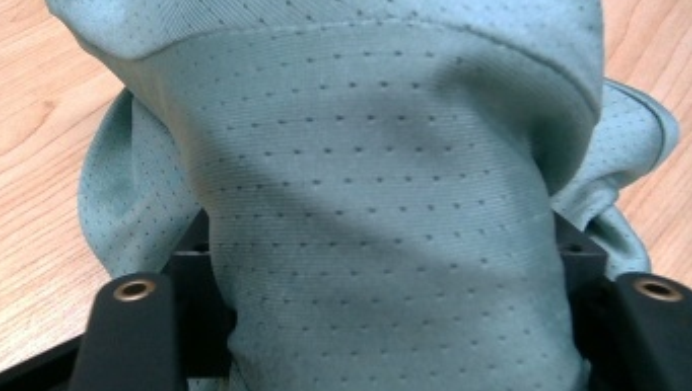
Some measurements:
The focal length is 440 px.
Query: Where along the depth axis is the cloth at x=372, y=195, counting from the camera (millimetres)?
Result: The camera depth at the cloth at x=372, y=195 is 61 mm.
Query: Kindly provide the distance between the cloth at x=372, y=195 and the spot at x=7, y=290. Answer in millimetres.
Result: The distance separating the cloth at x=372, y=195 and the spot at x=7, y=290 is roughly 126 mm.
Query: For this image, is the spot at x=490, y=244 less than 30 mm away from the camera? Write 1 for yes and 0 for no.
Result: 0
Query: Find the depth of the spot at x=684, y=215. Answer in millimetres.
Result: In this image, the depth of the spot at x=684, y=215 is roughly 157 mm.
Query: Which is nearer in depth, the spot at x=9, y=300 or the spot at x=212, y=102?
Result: Depth-wise, of the spot at x=9, y=300 and the spot at x=212, y=102, the nearer is the spot at x=212, y=102.
